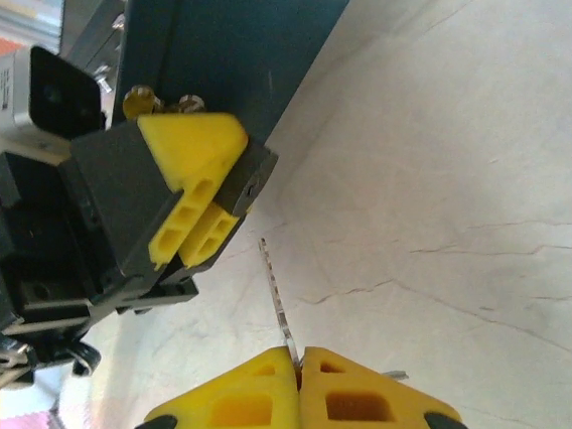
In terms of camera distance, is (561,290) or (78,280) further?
(78,280)

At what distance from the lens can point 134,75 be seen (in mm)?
155

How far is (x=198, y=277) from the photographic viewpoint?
12.60 inches

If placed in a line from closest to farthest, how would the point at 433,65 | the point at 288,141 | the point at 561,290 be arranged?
the point at 561,290 → the point at 433,65 → the point at 288,141

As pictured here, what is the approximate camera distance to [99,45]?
452 millimetres

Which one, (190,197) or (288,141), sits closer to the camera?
(190,197)

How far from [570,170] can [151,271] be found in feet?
0.499

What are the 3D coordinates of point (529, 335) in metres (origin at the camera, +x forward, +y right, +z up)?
(0.131, 0.083, -0.041)

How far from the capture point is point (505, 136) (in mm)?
144

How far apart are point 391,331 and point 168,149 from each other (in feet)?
0.396

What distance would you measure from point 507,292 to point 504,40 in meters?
0.094

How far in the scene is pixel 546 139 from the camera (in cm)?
13.3

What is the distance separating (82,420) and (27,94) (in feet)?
1.807

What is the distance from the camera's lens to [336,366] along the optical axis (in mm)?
81

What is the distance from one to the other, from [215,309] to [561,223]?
9.08 inches

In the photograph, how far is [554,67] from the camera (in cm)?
13.4

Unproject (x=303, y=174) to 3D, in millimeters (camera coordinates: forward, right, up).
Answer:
(231, 10, 23)

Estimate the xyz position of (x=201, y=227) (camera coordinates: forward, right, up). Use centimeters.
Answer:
(16.8, -3.5, -0.5)

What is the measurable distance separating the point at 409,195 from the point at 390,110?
0.141ft

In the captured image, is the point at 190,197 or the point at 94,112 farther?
the point at 94,112

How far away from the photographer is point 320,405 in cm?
6.6

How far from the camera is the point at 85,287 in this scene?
153 mm

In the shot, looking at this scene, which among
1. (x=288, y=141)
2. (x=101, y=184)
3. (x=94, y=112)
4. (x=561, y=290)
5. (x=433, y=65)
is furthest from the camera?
(x=288, y=141)
